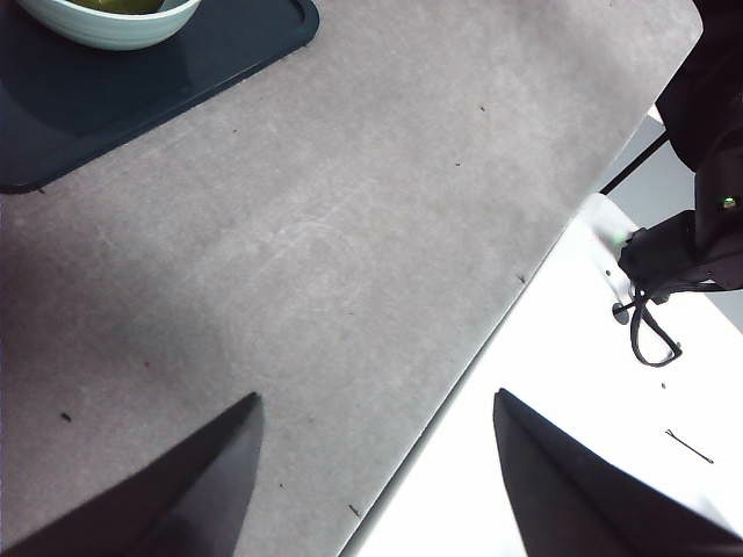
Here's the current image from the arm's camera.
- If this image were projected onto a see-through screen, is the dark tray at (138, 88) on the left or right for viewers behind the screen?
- right
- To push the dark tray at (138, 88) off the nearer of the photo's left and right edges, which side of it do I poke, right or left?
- right
